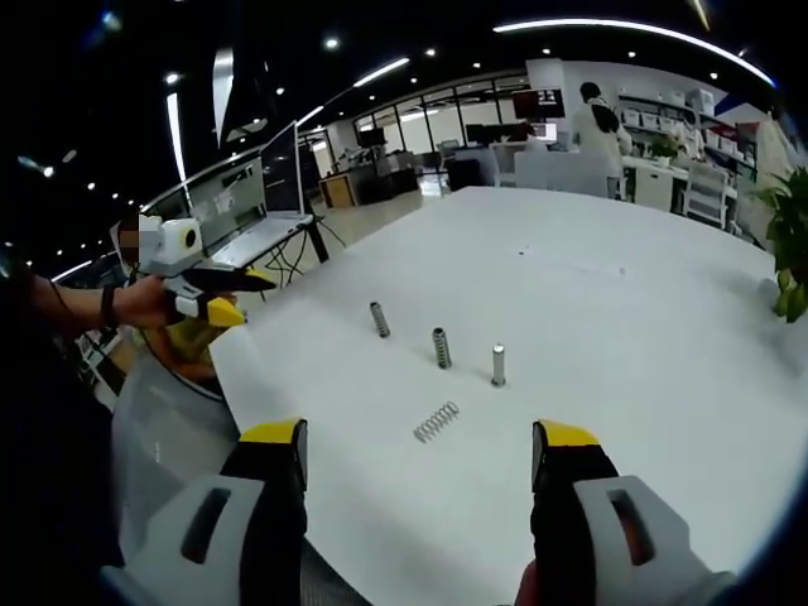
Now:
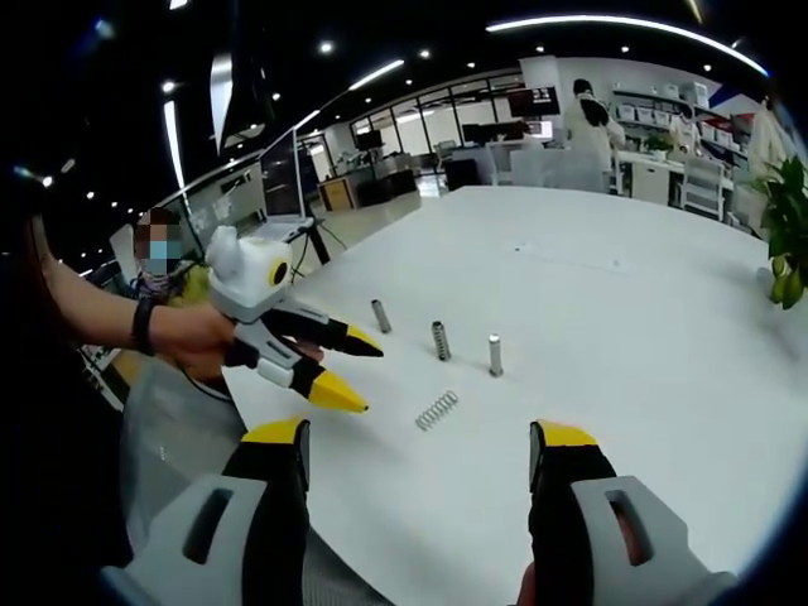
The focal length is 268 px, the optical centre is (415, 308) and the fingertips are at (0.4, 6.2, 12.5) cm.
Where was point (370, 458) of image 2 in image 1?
[368, 468]
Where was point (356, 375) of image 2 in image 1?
[354, 381]
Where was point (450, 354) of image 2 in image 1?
[450, 362]
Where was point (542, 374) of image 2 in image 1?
[544, 384]
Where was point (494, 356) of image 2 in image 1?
[497, 366]
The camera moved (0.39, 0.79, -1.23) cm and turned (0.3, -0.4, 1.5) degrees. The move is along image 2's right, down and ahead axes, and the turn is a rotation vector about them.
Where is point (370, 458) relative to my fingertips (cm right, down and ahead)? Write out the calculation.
Same point in image 1: (368, 468)
Lens distortion: too large to triangulate
Estimated depth ~ 25.0 cm
Right of the camera ~ -4.8 cm
Down from the camera ~ 16.0 cm
Offset = (right, down, depth) - fingertips = (-4.8, 16.0, 25.0) - (0.4, 6.2, 12.5) = (-5.2, 9.8, 12.5) cm
If I closed now, would that point be between the fingertips? no
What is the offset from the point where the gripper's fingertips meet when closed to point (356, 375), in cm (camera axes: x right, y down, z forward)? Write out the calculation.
Same point in image 1: (354, 381)
Lens distortion: small
Without the rotation = (354, 381) rotated by (-0.3, 0.4, -1.5) degrees = (358, 384)
Disparity in y = 384 - 375 = 9 px, too small to triangulate
Estimated depth ~ 35.8 cm
Right of the camera ~ -8.2 cm
Down from the camera ~ 9.3 cm
Offset = (right, down, depth) - fingertips = (-8.2, 9.3, 35.8) - (0.4, 6.2, 12.5) = (-8.6, 3.1, 23.3) cm
If I closed now, would that point be between the fingertips? no
